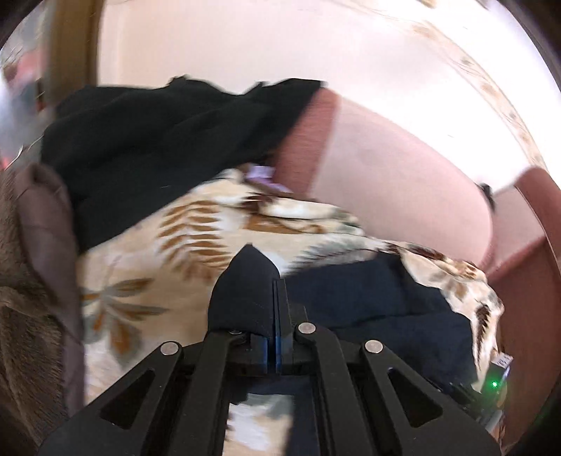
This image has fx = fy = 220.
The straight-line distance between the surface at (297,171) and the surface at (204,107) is 24.6 centimeters.
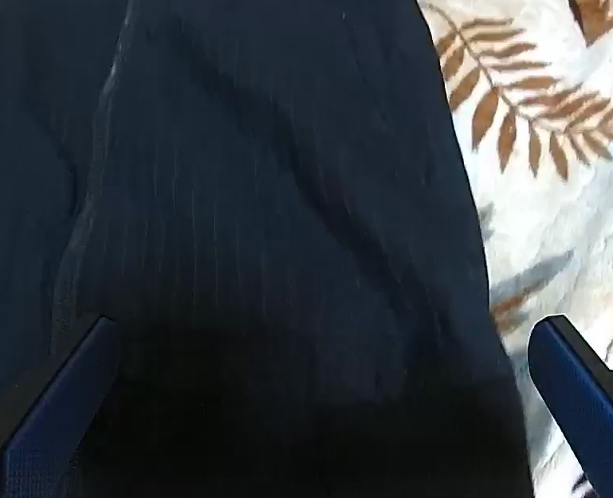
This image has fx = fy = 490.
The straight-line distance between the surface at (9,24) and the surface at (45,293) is 21.7 centimeters.
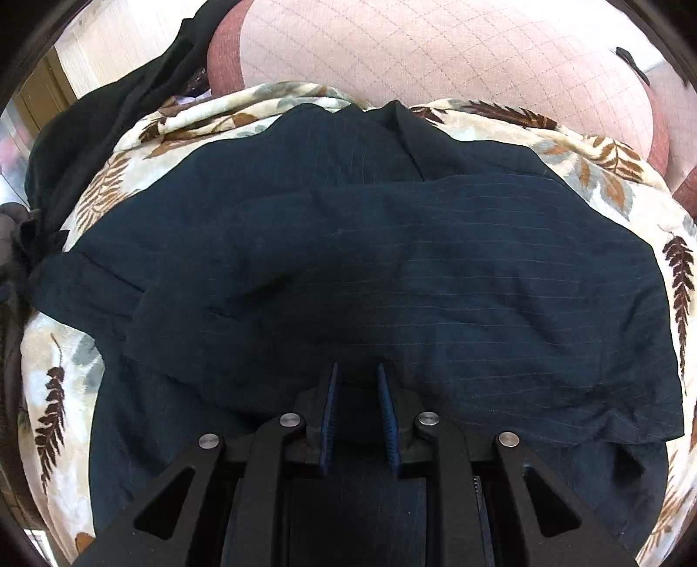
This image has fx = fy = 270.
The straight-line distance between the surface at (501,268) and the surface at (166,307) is 18.7 centimeters.
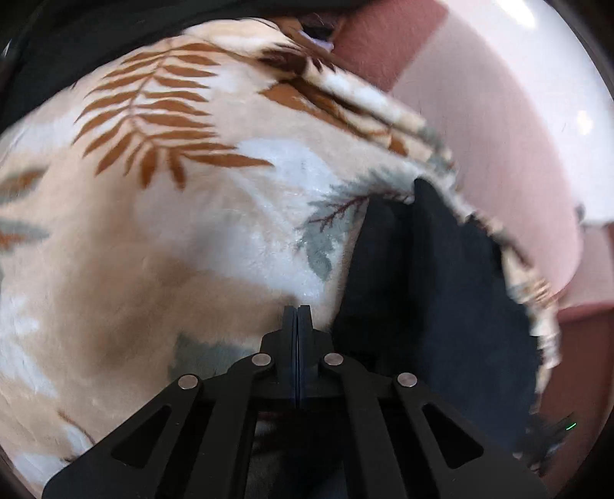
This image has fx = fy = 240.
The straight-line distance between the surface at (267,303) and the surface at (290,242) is 3.7 centimeters.
